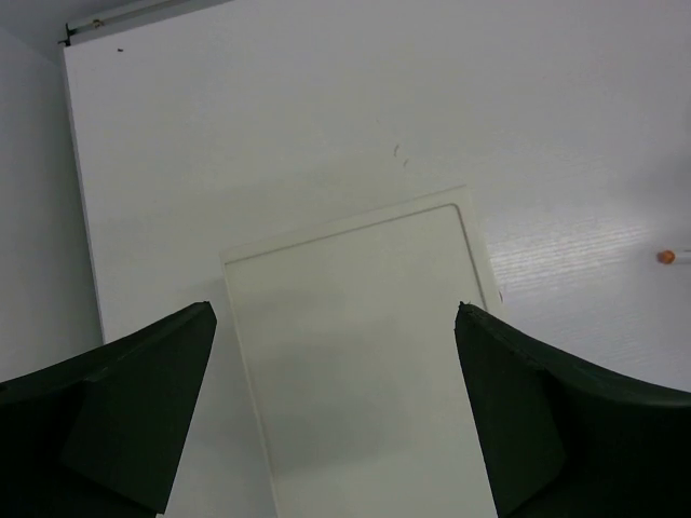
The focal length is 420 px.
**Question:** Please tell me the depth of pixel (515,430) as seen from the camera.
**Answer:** It's roughly 3.8 in from the lens.

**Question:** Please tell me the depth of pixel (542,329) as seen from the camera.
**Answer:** It's roughly 16.0 in from the lens.

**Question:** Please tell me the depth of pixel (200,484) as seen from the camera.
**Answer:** It's roughly 16.8 in from the lens.

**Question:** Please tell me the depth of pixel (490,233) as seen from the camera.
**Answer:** It's roughly 16.6 in from the lens.

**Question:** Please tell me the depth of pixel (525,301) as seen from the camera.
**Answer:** It's roughly 16.2 in from the lens.

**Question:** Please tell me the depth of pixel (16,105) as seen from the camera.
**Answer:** It's roughly 19.3 in from the lens.

